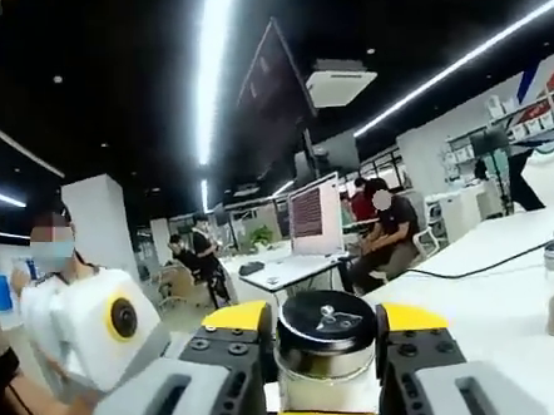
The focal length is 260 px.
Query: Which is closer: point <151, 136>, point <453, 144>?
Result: point <151, 136>
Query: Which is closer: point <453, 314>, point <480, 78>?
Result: point <453, 314>
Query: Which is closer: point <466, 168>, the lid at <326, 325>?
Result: the lid at <326, 325>
